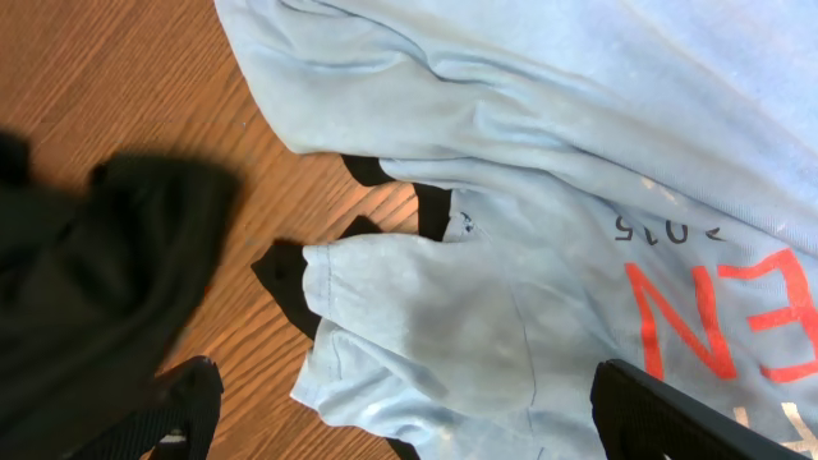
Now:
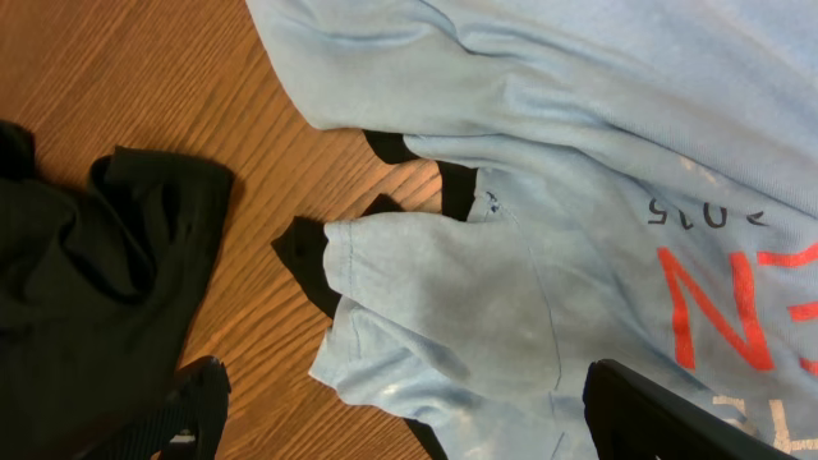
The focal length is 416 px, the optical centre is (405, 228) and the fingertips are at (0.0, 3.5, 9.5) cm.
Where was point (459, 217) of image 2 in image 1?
[435, 238]
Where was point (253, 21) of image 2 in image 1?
[232, 48]
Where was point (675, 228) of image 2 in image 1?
[641, 244]
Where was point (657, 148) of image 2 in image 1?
[620, 169]
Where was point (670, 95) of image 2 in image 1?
[630, 118]
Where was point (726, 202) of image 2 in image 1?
[686, 219]
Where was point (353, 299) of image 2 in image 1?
[332, 321]
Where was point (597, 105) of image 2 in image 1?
[563, 129]
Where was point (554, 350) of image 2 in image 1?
[529, 366]
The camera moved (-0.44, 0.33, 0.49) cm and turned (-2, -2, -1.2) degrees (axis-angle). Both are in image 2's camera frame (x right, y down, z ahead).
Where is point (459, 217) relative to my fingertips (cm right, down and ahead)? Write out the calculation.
Same point in image 1: (435, 238)
Lens distortion: small
Without the rotation = (435, 238) rotated by (2, 2, 1.2) degrees = (450, 224)
Shift in x = 450 − 459 = -9 px, too small to triangulate
Depth by eye ≈ 21.9 cm
Right of the camera = (x − centre x) × depth / focal length = (459 − 405) × 21.9 / 416 = 2.8 cm
Down from the camera = (y − centre y) × depth / focal length = (217 − 228) × 21.9 / 416 = -0.6 cm
From the fingertips = (right, down, depth) − fingertips = (2.8, -0.6, 21.9) − (0.0, 3.5, 9.5) = (2.8, -4.1, 12.4) cm
If I closed now, would that point be between the fingertips? no
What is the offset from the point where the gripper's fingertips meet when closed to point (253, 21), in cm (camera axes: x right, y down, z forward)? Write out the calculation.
Same point in image 1: (232, 48)
Lens distortion: small
Without the rotation = (232, 48) rotated by (2, 2, 1.2) degrees = (250, 30)
Shift in y = 30 − 21 = 9 px, too small to triangulate
Depth by eye ≈ 24.7 cm
Right of the camera = (x − centre x) × depth / focal length = (253 − 405) × 24.7 / 416 = -9.0 cm
Down from the camera = (y − centre y) × depth / focal length = (21 − 228) × 24.7 / 416 = -12.3 cm
From the fingertips = (right, down, depth) − fingertips = (-9.0, -12.3, 24.7) − (0.0, 3.5, 9.5) = (-9.0, -15.8, 15.2) cm
If I closed now, would that point be between the fingertips? no
